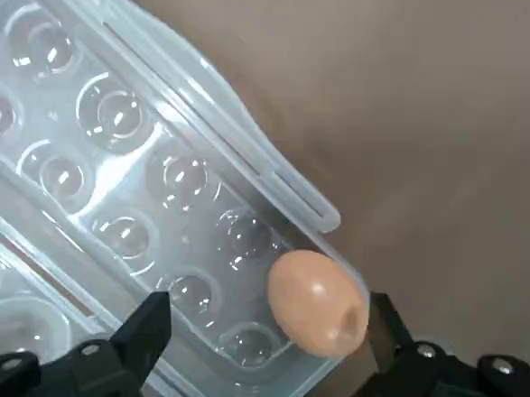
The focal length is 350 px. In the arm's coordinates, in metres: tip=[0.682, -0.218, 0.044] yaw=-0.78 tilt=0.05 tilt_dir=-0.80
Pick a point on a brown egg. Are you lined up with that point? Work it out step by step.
Brown egg: pixel (316, 301)
Going straight down, the gripper lands at: (272, 291)
Gap right in the image ≈ 0.019 m
Gap up in the image ≈ -0.001 m
Image right, in the arm's axes = (cos(yaw), sin(yaw)) = (cos(-0.78), sin(-0.78)) = (0.711, -0.703)
Image up, in the arm's axes = (-sin(yaw), cos(yaw)) = (0.703, 0.711)
Move = gap right × image right + gap up × image up = 0.019 × (0.711, -0.703) + (-0.001) × (0.703, 0.711) = (0.013, -0.014) m
New position = tip + move = (0.682, -0.218) + (0.013, -0.014) = (0.695, -0.232) m
Length of the move = √(0.013² + (-0.014)²) = 0.019 m
Lined up (within 0.02 m)? 0.019 < 0.02, so yes
